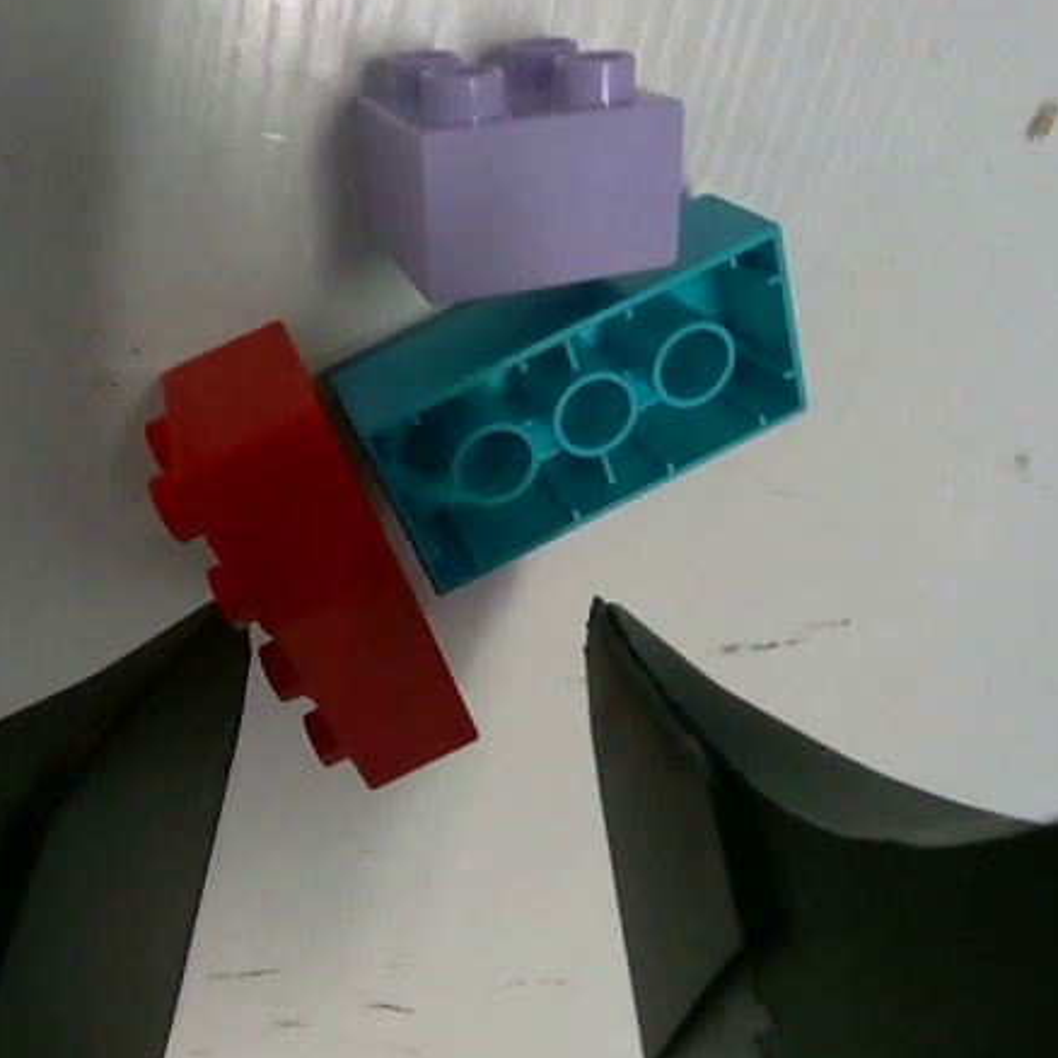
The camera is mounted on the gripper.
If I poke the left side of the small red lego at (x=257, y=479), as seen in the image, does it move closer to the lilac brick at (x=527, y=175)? Yes
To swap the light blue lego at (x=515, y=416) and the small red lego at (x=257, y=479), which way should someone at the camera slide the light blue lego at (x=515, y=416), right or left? Left
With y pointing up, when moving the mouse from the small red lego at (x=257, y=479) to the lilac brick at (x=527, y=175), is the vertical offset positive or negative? Positive
